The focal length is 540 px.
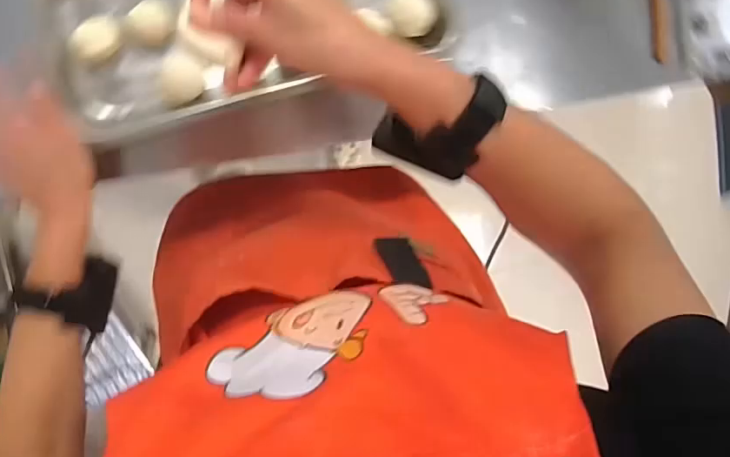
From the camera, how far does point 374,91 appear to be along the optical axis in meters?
0.32

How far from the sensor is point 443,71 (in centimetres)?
31.5

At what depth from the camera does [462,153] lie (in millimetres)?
337

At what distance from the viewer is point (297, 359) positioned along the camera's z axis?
1.006ft

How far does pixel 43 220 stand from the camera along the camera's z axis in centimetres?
36.0

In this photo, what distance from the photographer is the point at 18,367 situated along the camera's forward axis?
1.033 feet

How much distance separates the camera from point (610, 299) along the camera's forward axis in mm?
294

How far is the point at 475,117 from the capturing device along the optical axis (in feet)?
1.04
